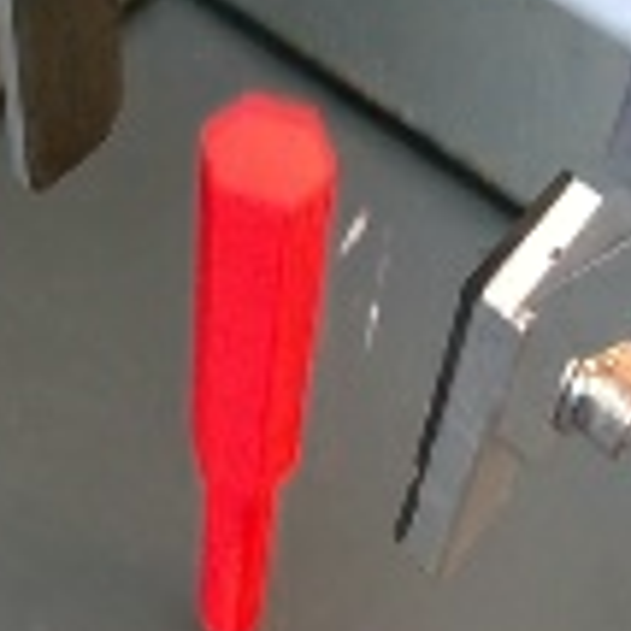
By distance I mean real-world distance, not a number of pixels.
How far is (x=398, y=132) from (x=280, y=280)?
190 millimetres

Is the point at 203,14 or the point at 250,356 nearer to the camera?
the point at 250,356

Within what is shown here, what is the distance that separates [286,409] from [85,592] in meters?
0.077

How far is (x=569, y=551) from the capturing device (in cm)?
24.4

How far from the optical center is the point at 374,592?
0.749 feet

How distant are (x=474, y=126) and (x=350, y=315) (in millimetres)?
71

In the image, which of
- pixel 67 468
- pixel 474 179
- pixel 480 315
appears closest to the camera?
pixel 480 315

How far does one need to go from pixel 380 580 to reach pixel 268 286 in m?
0.097

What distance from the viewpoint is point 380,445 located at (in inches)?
10.06

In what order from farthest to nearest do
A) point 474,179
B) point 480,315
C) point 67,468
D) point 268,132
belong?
point 474,179
point 67,468
point 268,132
point 480,315

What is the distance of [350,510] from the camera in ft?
0.793

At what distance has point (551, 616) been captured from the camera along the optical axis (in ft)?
0.759

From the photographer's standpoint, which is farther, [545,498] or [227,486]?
[545,498]

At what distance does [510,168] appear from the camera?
0.313 m

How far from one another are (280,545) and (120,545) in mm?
40

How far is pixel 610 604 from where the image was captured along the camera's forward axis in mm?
236

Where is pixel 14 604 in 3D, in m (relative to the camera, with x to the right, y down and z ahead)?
(-0.072, 0.052, 0.212)

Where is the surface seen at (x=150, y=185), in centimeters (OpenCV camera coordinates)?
(-5.4, -3.2, 30.6)

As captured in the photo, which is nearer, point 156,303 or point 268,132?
point 268,132

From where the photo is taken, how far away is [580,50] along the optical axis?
1.014 ft

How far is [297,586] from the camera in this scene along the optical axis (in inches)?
8.89

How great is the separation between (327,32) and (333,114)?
0.91 inches

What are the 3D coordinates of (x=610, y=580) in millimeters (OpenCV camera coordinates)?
(74, 51, 240)
